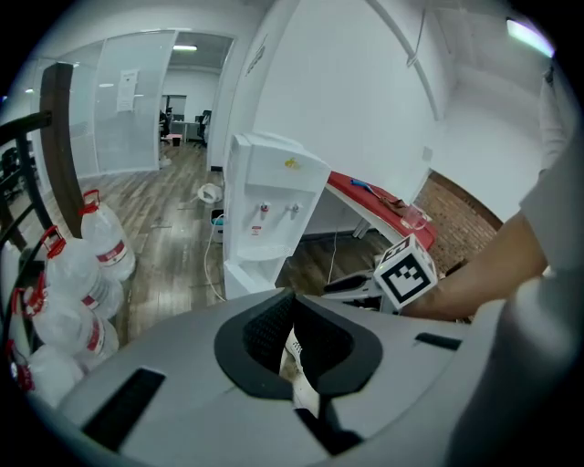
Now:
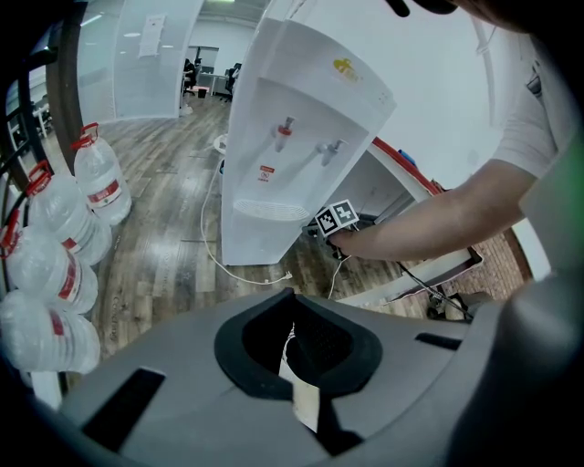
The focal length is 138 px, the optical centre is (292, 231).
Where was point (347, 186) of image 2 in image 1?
[319, 213]
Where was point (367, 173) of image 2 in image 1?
[334, 199]
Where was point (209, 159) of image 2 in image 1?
[197, 209]
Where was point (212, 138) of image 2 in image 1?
[195, 188]
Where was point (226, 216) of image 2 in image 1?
[232, 263]
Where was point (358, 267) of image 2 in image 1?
hidden
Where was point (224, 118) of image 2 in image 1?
[201, 165]
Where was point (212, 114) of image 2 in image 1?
[189, 163]
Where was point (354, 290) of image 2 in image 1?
hidden
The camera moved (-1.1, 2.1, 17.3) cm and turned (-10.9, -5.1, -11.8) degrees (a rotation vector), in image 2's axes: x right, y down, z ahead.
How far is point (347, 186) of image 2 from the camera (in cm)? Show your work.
Match in image 1: (319, 213)
Lens distortion: small
With the camera's turn undone = (319, 213) rotated by (10.9, 5.1, 11.8) degrees = (340, 192)
Disparity in x = 340 − 347 = -7 px, too small to triangulate
Depth ≈ 99.5 cm
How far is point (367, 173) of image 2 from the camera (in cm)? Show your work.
Match in image 1: (334, 199)
Lens distortion: too large to triangulate
Depth ≈ 93.4 cm
